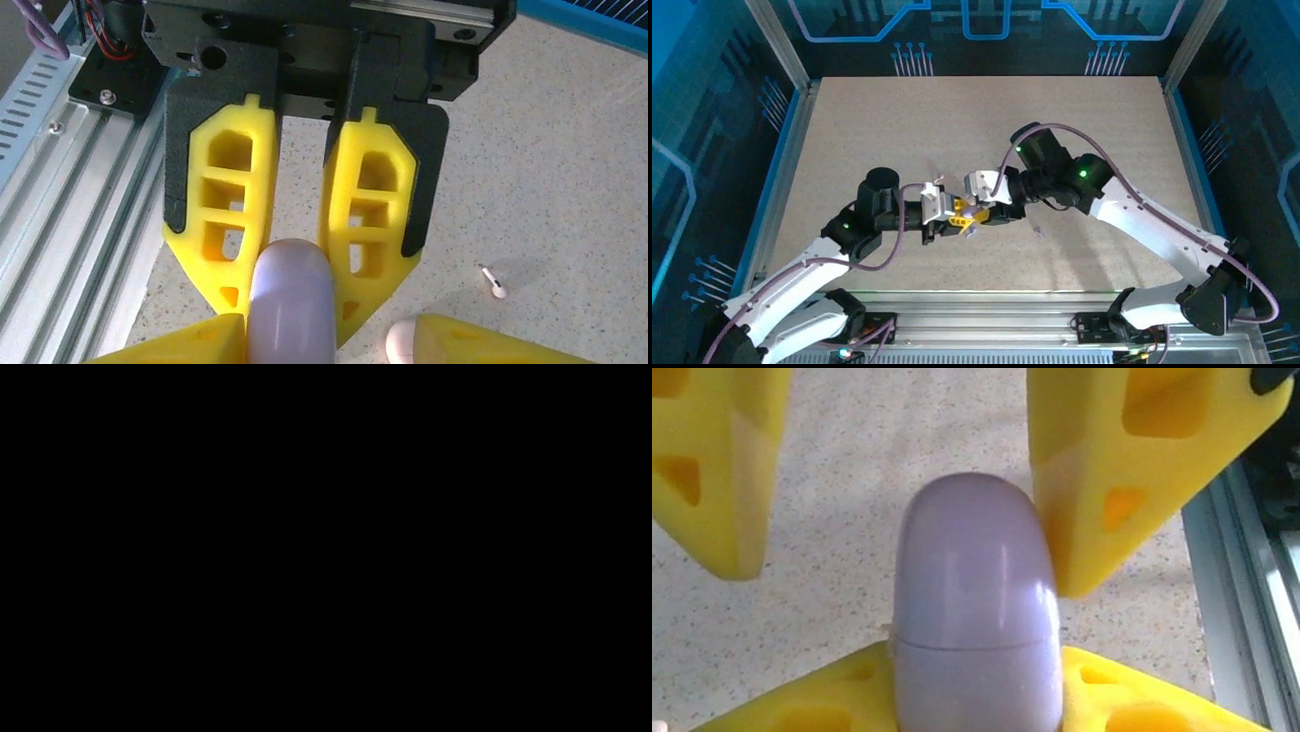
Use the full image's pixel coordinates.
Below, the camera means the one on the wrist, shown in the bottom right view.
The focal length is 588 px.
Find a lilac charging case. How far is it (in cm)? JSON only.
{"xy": [974, 661], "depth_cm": 6.0}
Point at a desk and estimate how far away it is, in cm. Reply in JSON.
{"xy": [869, 408], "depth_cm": 54.7}
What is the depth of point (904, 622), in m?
0.065
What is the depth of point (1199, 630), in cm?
33.6
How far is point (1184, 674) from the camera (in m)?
0.318
